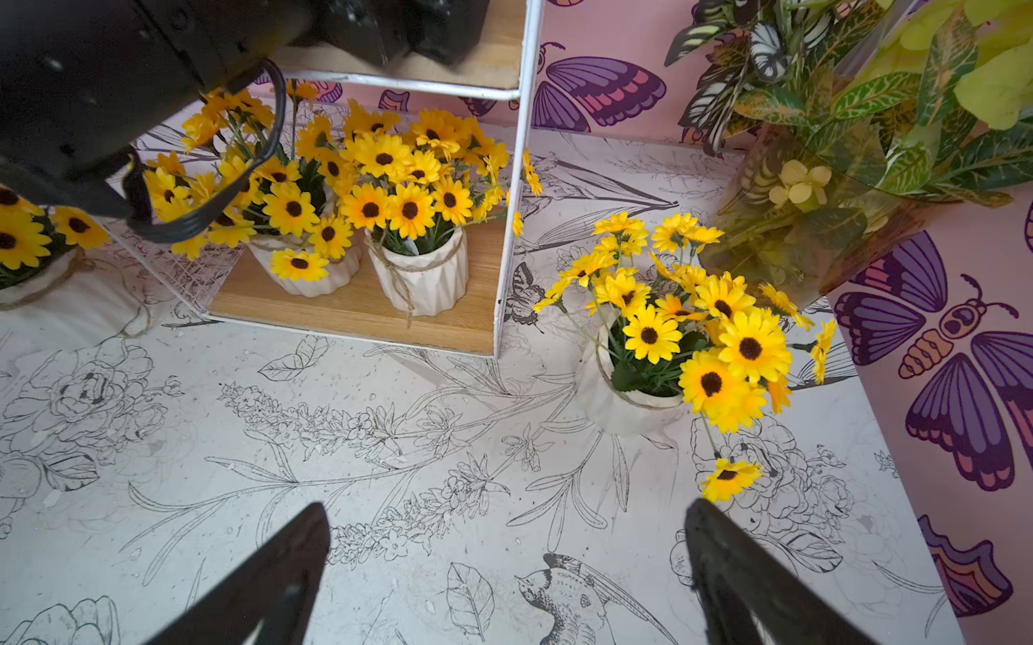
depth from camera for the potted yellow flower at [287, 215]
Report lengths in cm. 26.4 centimetres.
